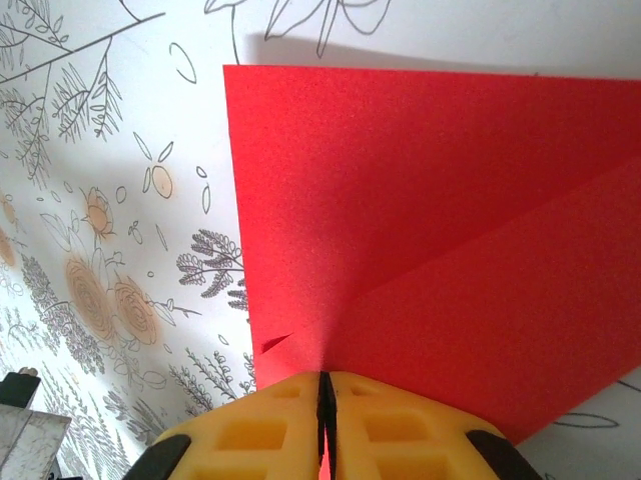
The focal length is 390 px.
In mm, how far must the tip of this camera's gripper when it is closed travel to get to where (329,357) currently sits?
10

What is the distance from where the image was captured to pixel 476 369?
68 mm

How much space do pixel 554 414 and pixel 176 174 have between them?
3.82 inches

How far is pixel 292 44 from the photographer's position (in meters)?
0.069

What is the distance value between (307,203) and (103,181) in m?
0.087

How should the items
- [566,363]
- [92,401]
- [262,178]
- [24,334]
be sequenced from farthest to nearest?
1. [24,334]
2. [92,401]
3. [262,178]
4. [566,363]

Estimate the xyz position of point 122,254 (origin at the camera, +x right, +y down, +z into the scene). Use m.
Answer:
(-0.071, 0.005, 0.137)

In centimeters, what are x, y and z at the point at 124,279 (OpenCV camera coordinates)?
(-7.4, 1.5, 14.4)

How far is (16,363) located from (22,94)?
0.282m

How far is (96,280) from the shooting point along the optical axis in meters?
0.160

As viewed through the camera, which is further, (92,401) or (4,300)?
(4,300)

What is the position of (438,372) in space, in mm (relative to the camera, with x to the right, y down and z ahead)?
(21, 25, 72)

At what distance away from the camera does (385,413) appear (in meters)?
0.070

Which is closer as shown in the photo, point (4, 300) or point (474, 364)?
point (474, 364)

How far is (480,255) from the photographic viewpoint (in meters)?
0.061

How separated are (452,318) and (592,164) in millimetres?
32

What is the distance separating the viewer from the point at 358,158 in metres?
0.067

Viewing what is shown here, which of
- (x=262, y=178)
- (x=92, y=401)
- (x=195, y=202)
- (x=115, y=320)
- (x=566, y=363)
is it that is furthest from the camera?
(x=92, y=401)

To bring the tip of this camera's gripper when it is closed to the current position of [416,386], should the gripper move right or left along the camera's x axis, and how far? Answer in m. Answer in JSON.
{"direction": "right", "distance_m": 0.017}

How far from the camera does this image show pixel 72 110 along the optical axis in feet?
0.412

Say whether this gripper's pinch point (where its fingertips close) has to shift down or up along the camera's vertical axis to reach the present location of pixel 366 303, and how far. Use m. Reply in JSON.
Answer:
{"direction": "up", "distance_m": 0.023}

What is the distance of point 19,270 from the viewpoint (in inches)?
8.92

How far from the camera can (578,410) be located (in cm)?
6.0

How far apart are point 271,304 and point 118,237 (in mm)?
74

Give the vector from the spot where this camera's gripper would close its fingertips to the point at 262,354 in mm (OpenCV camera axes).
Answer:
(-17, -5, 9)

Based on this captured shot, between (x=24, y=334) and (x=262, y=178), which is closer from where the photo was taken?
(x=262, y=178)

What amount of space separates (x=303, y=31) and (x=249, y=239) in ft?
0.147
